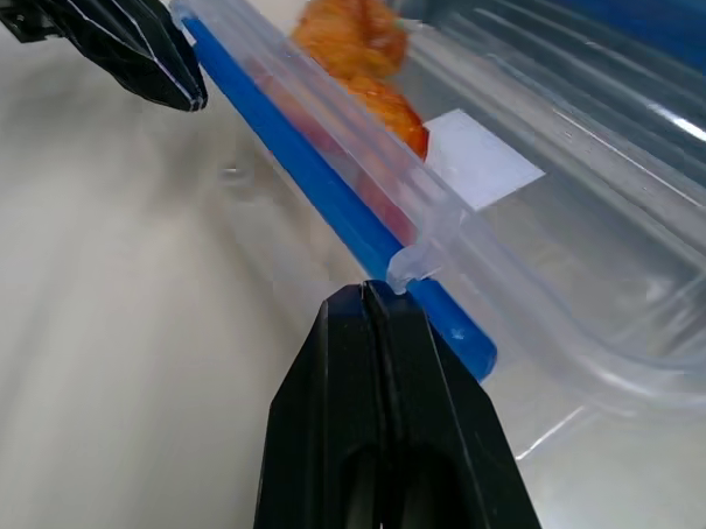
**Question:** I need to know which of the blue clip bar at (324, 205) and the surface at (46, 330) is farther from the camera.
**Answer:** the surface at (46, 330)

**Question:** distance camera the surface at (175, 20)
**Answer:** 15.4 cm

**Question:** Next: the surface at (102, 29) or the surface at (273, 425), which is closer to the camera?
**Answer:** the surface at (273, 425)

**Question:** Determine whether the surface at (28, 19) is positioned at a distance of less than 9 cm from the camera.
**Answer:** no

**Question:** Which of the surface at (344, 367) and the surface at (228, 328) is the camera farther from?
**Answer:** the surface at (228, 328)

**Question:** need distance the blue clip bar at (324, 205) to the surface at (46, 330)
**Answer:** 13.1 cm

